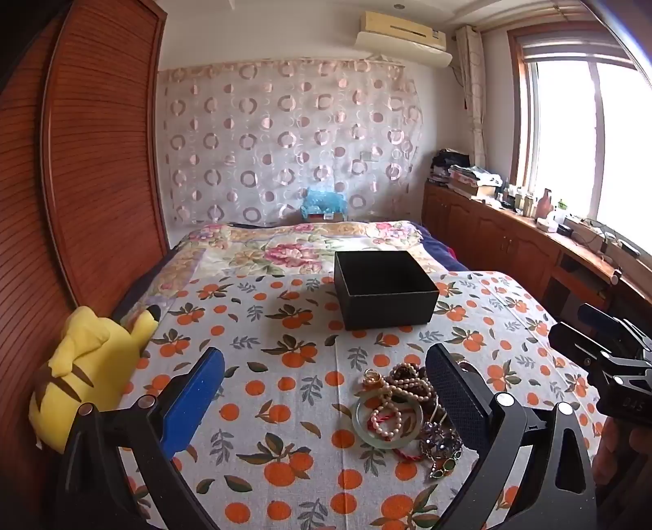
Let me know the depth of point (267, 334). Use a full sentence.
The depth of point (267, 334) is 0.318 meters.

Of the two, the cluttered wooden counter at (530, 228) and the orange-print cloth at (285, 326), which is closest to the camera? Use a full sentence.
Between the orange-print cloth at (285, 326) and the cluttered wooden counter at (530, 228), the nearer to the camera turns out to be the orange-print cloth.

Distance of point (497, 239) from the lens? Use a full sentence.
Point (497, 239) appears at a camera distance of 1.357 meters.

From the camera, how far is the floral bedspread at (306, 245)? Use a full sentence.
The floral bedspread at (306, 245) is at a depth of 1.310 meters.

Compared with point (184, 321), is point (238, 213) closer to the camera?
no

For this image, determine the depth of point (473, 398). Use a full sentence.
The distance between the camera and point (473, 398) comes out to 0.064 meters.

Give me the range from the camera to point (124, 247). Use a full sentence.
By my estimate, point (124, 247) is 0.783 meters from the camera.

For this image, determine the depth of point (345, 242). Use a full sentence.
From the viewpoint of this photo, point (345, 242) is 1.348 meters away.

